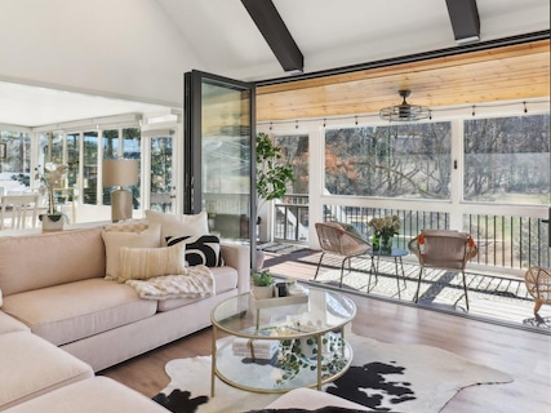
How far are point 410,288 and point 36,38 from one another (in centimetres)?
459

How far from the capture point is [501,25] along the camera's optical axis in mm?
3034

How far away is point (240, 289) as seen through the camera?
3695 mm

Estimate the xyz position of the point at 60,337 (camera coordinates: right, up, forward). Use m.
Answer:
(-1.22, -0.75, 2.54)

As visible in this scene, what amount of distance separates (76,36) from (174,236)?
7.46 feet

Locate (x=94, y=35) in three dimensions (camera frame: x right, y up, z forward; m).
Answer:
(-1.79, 1.72, 4.26)

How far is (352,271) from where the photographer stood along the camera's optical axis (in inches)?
217

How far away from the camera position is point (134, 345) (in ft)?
9.49

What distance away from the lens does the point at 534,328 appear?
3165mm

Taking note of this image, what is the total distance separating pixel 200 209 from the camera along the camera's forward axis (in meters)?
4.19

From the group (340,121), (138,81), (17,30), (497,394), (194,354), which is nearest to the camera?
(497,394)

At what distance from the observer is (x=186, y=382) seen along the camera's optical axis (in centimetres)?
258

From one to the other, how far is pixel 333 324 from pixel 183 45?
13.1 ft

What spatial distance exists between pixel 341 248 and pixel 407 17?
2.61m

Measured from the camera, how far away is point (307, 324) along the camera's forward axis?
242cm

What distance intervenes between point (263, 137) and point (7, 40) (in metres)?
3.14

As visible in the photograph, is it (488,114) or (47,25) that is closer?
(47,25)

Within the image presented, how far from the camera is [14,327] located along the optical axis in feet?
7.80

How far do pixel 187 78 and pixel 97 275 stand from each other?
195 cm

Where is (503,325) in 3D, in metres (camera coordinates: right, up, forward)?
(1.95, -1.02, 3.30)

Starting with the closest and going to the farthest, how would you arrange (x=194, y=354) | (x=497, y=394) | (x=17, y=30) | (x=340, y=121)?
(x=497, y=394) < (x=194, y=354) < (x=17, y=30) < (x=340, y=121)

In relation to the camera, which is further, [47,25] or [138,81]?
[138,81]
